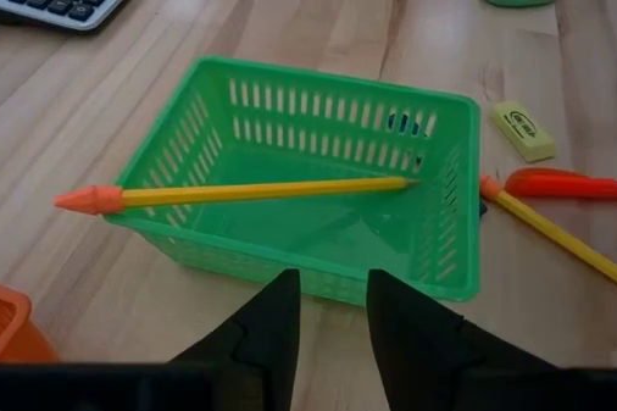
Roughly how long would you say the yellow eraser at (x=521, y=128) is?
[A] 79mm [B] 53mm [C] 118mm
[B]

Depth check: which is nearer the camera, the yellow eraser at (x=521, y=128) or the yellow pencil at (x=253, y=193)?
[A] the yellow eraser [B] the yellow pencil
[B]

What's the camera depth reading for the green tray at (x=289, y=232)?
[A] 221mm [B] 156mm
[A]

